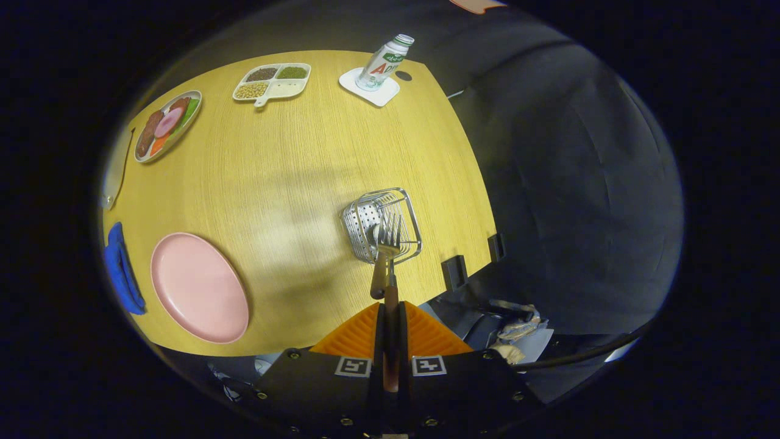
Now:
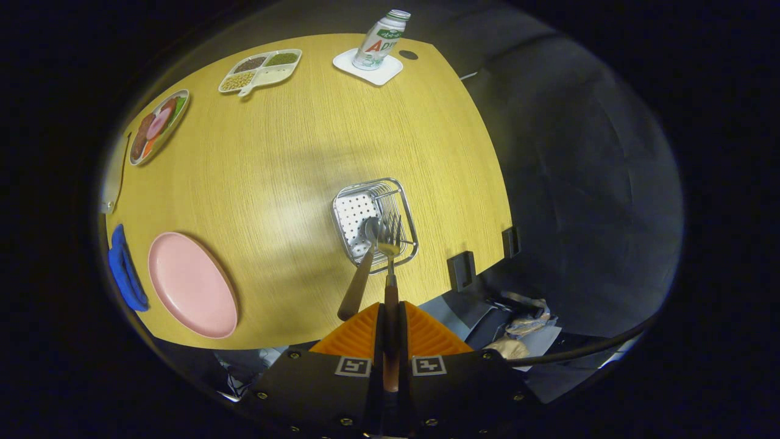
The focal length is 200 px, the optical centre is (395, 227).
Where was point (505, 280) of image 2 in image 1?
[492, 289]
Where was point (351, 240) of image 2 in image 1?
[359, 244]
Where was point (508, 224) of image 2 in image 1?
[493, 232]
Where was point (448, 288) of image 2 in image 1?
[444, 288]
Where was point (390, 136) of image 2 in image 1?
[390, 153]
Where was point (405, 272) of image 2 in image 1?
[405, 273]
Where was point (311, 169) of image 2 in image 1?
[323, 180]
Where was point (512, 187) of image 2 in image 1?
[494, 199]
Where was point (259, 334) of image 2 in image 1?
[267, 338]
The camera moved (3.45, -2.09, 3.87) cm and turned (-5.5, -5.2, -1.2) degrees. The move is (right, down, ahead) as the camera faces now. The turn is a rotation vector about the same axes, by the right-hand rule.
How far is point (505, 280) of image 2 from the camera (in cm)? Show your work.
Same point in image 1: (492, 289)
Lens distortion: too large to triangulate
Depth: about 111.3 cm
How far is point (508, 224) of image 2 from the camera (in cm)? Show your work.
Same point in image 1: (493, 232)
Lens distortion: too large to triangulate
Depth: about 44.1 cm
